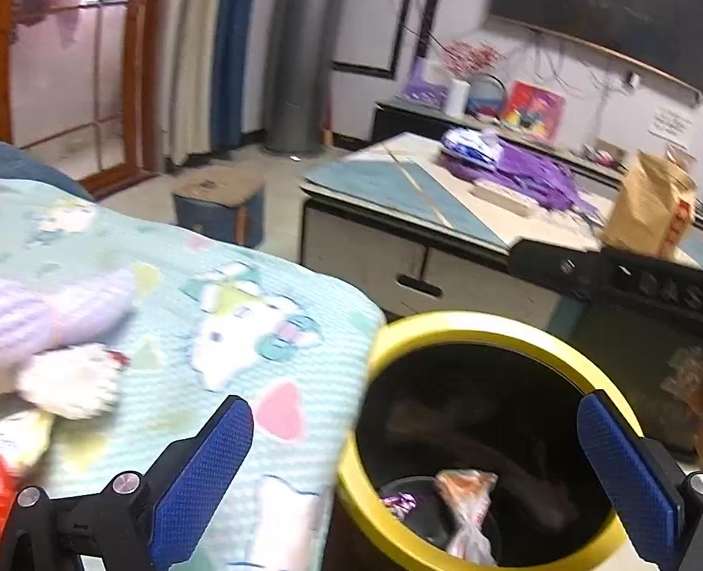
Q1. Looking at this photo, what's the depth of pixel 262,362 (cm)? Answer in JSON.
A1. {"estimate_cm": 22.8}

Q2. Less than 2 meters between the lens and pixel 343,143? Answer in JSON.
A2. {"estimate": false}

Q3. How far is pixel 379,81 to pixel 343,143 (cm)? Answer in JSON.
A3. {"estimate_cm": 48.4}

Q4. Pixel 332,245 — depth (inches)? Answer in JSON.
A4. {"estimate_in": 35.8}

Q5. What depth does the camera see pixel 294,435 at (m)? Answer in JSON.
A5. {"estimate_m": 0.195}

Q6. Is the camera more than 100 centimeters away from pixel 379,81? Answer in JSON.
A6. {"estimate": true}

